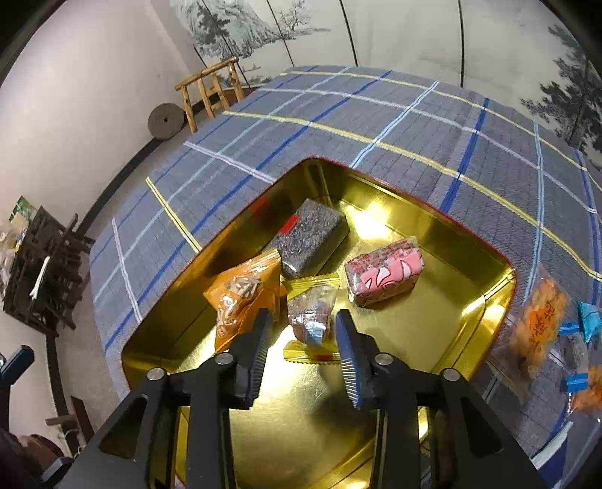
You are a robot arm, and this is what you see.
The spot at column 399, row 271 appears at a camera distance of 128 millimeters.
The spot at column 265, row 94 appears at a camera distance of 413 millimeters.
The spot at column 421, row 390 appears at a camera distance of 63 millimeters.
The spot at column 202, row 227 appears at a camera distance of 243 millimeters.
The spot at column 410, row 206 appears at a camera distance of 137 millimeters.
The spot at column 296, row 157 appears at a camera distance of 257 millimeters.
